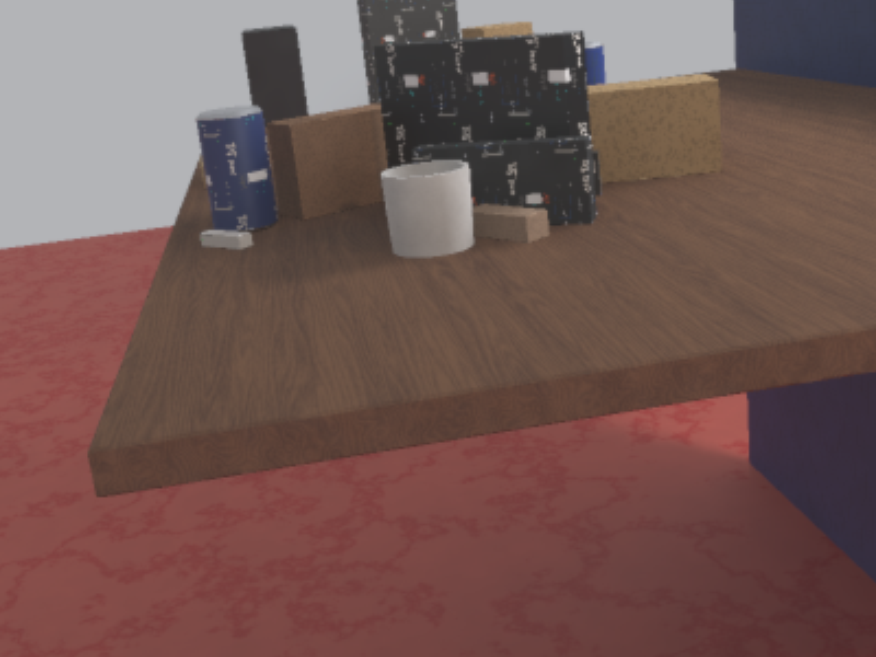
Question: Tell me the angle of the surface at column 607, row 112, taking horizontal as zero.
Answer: Approx. 90°.

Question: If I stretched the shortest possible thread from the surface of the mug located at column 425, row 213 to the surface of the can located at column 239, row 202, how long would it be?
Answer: Approx. 16.3 centimetres.

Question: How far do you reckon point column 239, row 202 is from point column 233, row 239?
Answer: Approx. 6.8 centimetres.

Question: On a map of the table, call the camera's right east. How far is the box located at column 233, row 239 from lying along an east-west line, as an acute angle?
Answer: Approx. 38°.

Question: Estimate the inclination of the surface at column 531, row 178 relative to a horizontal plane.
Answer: Approx. 90°.

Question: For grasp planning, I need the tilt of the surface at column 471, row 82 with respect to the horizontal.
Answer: Approx. 90°.

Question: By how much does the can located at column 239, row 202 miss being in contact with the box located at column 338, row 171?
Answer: Approx. 1.9 centimetres.

